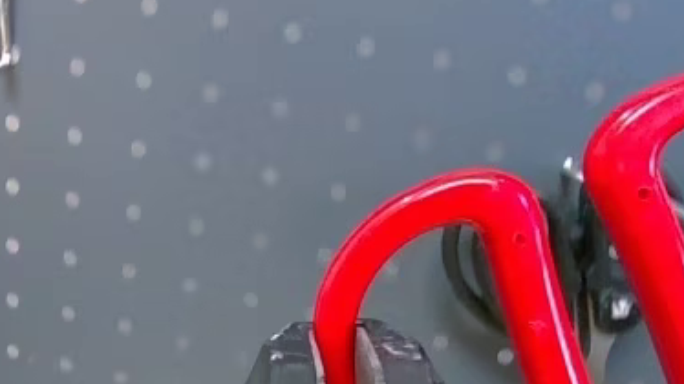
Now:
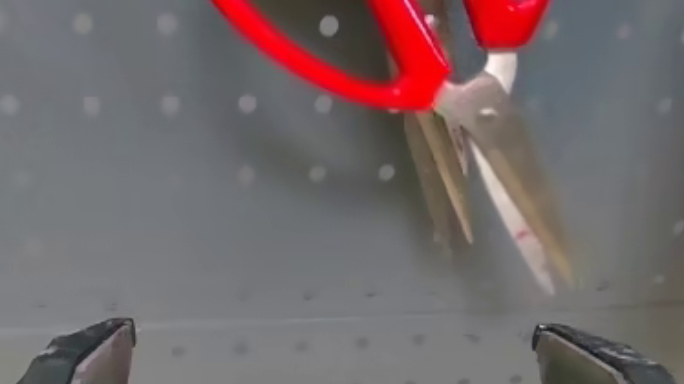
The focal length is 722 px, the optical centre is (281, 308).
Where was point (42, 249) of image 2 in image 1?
out of view
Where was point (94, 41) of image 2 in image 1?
hidden
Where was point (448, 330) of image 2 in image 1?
out of view
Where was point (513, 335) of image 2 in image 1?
out of view
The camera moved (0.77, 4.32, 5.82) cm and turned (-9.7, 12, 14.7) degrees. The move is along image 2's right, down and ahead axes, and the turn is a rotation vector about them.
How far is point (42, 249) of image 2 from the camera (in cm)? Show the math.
In image 1: out of view, so can't triangulate
Estimated depth ≈ 24.1 cm
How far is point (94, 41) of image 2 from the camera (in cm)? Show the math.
In image 1: hidden, so can't triangulate
Estimated depth ≈ 20.6 cm
